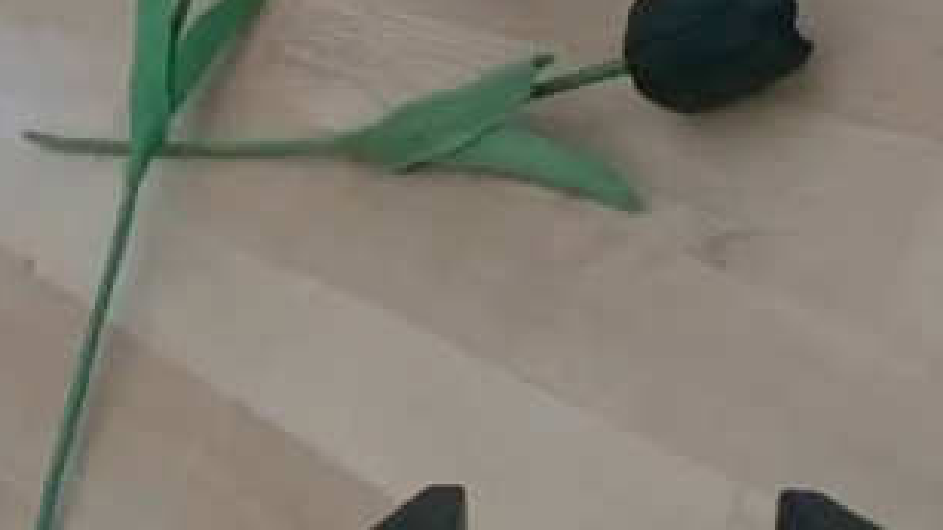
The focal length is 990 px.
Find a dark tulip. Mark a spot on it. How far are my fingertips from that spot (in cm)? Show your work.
Where the fingertips would meet: at (631, 520), depth ≈ 10.9 cm
Dark tulip: at (717, 41), depth ≈ 24.1 cm
Forward = object depth - fingertip depth = 24.1 - 10.9 = 13.2 cm
Right of the fingertips ≈ 3.4 cm
Down from the fingertips ≈ -9.4 cm
Straight-line distance = sqrt(forward^2 + right^2 + down^2) = sqrt(13.2^2 + 3.4^2 + (-9.4)^2) = 16.6 cm
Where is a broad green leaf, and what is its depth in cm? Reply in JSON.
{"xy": [228, 19], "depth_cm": 36.4}
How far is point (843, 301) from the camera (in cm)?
23.4
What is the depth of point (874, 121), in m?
0.24
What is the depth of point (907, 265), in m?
0.23
